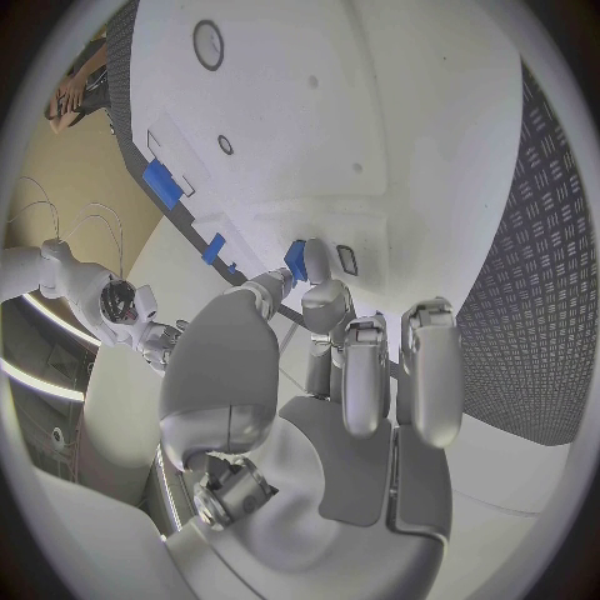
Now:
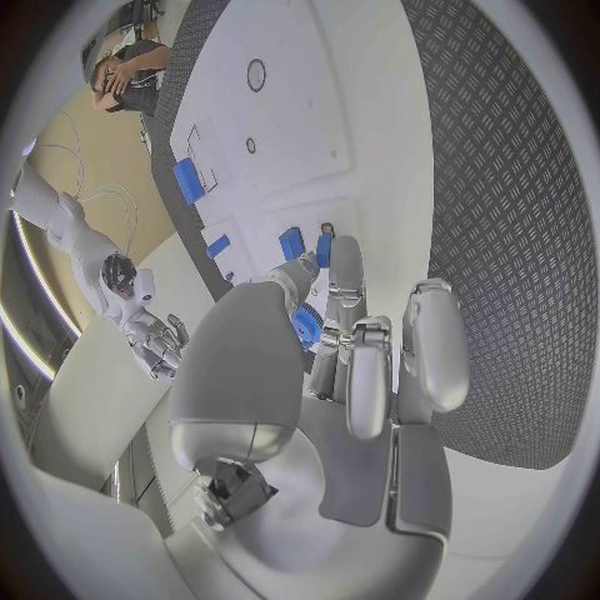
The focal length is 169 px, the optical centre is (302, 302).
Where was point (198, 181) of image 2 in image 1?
[173, 182]
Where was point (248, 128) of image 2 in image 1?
[216, 122]
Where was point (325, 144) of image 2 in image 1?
[341, 152]
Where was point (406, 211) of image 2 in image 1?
[451, 255]
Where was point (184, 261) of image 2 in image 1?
[182, 237]
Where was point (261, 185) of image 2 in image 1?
[250, 190]
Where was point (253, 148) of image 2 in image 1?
[228, 148]
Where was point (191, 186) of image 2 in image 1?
[168, 189]
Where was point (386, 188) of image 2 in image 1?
[431, 225]
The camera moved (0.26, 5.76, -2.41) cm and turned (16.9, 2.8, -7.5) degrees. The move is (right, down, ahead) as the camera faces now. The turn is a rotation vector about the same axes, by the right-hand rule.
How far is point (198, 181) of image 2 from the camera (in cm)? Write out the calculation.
In image 1: (173, 182)
Lens distortion: too large to triangulate
Depth ~ 22.0 cm
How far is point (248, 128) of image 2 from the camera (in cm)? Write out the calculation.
In image 1: (216, 122)
Lens distortion: too large to triangulate
Depth ~ 12.1 cm
